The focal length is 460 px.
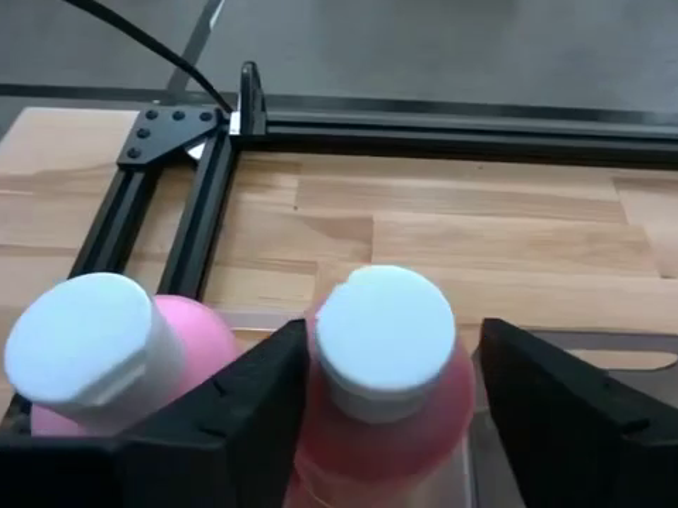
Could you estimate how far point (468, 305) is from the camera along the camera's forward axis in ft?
0.908

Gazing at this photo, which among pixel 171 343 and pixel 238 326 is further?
pixel 238 326

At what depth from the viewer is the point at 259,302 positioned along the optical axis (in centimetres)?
28.1

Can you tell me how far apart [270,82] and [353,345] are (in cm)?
193.9

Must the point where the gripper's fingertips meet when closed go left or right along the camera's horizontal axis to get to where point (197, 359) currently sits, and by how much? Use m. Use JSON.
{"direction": "left", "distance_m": 0.046}

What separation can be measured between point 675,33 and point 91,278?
2755 mm

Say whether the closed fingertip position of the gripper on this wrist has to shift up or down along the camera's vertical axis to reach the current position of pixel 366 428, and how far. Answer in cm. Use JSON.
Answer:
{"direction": "down", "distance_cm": 1.8}

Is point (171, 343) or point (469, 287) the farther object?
point (469, 287)

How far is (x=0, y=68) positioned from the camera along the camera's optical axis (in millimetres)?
1866

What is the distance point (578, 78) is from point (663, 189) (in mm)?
1877

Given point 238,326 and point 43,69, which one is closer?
point 238,326

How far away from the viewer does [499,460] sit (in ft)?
0.733

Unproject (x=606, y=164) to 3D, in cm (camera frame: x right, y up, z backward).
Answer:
(20.1, 6.7, -33.6)

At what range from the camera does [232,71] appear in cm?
190.8

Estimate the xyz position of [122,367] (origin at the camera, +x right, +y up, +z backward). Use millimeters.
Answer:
(-42, -22, -88)

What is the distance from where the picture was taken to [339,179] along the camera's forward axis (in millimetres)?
334

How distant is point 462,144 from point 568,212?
89 mm

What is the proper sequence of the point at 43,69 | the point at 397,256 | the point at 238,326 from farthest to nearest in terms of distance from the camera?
1. the point at 43,69
2. the point at 397,256
3. the point at 238,326

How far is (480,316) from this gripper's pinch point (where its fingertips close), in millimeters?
180

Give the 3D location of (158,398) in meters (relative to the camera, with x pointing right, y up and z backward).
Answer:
(-0.038, -0.031, -0.097)

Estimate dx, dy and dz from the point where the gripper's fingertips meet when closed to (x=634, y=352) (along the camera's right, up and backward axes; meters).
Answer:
(0.110, -0.021, -0.077)

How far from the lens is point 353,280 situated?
0.093m

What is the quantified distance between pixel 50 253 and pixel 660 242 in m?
0.407

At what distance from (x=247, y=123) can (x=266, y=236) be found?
0.288 feet

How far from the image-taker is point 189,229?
0.290 metres

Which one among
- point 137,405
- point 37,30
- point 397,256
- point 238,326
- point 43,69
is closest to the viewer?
point 137,405

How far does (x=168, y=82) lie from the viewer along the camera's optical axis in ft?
5.911
